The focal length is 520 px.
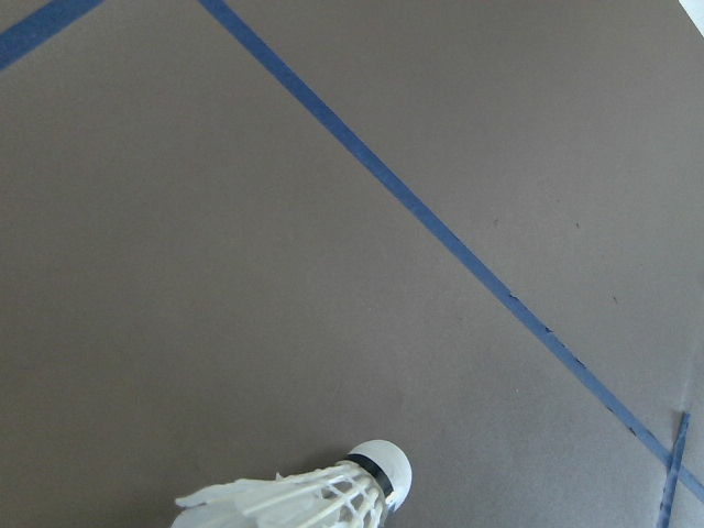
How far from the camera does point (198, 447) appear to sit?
0.623 ft

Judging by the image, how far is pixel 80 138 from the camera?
0.192m

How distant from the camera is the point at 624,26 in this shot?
432 mm

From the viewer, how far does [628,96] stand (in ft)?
1.345

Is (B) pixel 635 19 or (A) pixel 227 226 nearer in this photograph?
(A) pixel 227 226

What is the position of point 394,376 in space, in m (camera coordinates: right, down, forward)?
(0.020, 0.048, 0.241)

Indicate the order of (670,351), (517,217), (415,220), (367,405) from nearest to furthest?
(367,405) < (415,220) < (517,217) < (670,351)

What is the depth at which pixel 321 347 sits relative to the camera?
0.225 meters

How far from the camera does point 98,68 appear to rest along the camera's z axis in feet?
0.660

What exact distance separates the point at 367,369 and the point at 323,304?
3.6cm

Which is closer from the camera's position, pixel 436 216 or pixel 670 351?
pixel 436 216

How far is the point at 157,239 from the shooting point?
0.199 metres

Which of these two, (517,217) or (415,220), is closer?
(415,220)

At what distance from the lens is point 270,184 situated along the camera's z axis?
22.9 centimetres

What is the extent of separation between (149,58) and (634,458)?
344 mm

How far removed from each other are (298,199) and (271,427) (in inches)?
3.91

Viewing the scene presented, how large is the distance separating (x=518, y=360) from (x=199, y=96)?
20.9cm

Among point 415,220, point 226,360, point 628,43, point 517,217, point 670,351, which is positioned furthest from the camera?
point 628,43

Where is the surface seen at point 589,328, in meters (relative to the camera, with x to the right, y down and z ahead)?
(0.148, 0.034, 0.322)

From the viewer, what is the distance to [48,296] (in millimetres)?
176

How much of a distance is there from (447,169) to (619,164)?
0.175 m

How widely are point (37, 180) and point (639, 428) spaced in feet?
1.155

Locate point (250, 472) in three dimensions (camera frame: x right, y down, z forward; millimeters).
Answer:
(-38, 76, 197)
